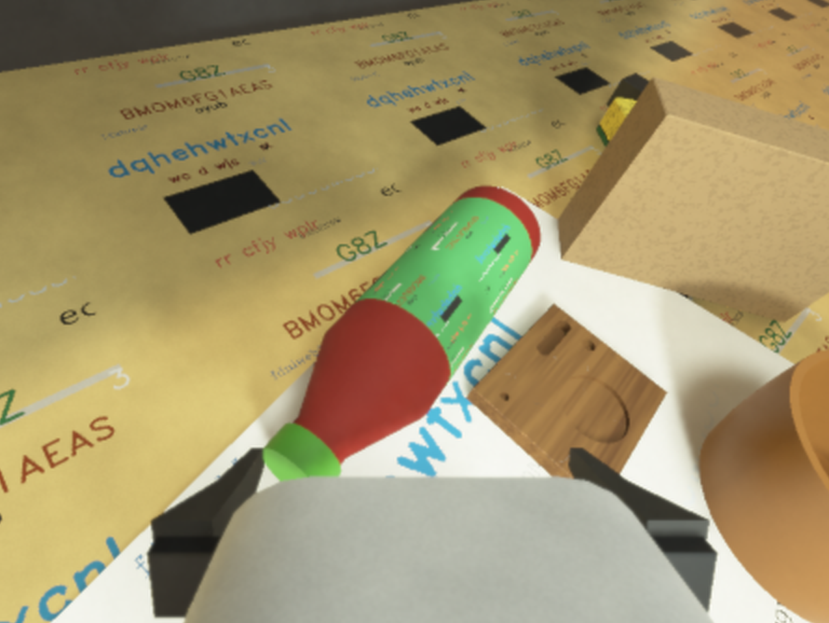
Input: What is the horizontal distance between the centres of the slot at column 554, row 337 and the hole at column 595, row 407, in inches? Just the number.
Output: 1.7
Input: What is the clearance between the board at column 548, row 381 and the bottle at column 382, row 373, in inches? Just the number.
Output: 0.6
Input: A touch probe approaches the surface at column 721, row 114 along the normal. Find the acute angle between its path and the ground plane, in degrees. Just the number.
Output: 90
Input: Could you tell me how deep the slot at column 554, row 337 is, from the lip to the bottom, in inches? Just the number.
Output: 0.3
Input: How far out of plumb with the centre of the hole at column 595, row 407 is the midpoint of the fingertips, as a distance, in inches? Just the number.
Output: 5.2
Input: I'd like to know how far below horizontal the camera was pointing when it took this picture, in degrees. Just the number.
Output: 51
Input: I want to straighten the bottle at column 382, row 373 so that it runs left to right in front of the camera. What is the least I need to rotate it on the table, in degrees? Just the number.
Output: 58
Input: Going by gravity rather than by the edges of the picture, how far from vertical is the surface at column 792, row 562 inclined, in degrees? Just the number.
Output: 6
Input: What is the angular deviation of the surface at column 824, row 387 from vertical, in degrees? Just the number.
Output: 4
